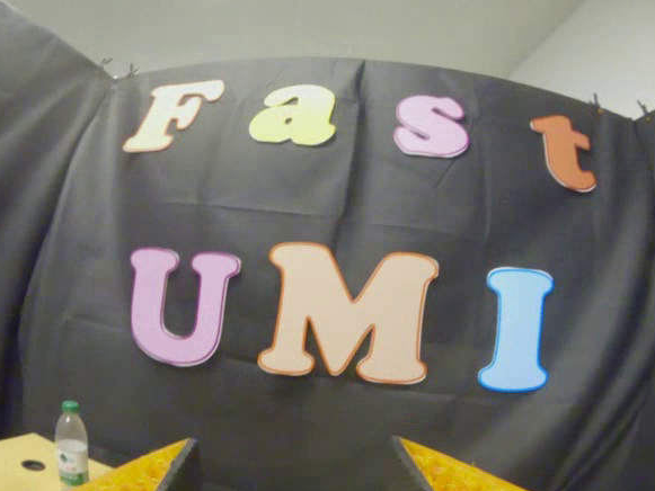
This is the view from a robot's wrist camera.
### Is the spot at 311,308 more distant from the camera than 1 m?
No

